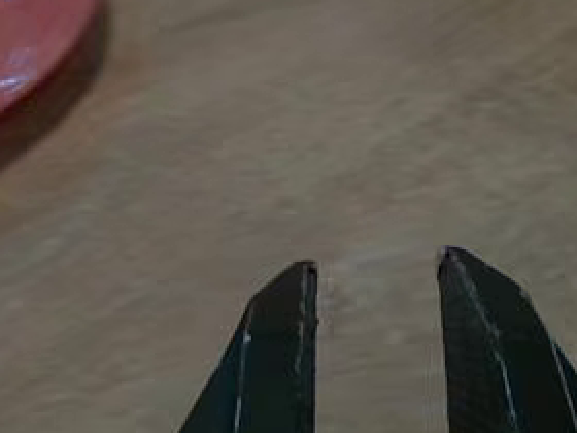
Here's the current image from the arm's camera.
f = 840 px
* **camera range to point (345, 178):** 10.8 in.
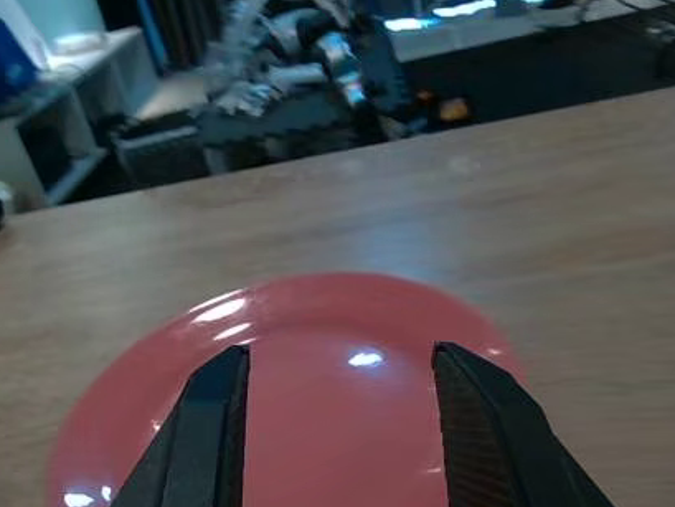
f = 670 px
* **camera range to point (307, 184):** 22.9 in.
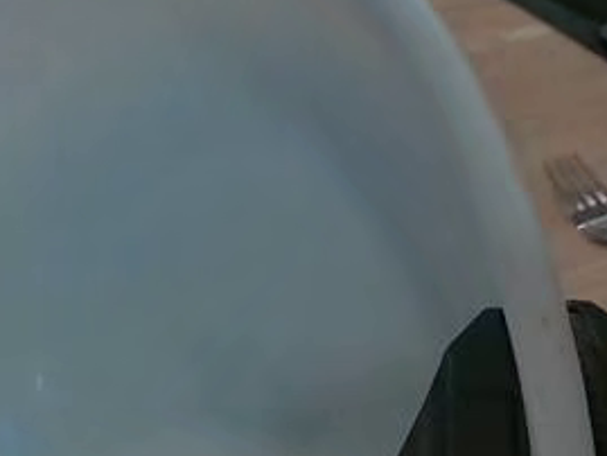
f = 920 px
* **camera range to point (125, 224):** 5.7 in.
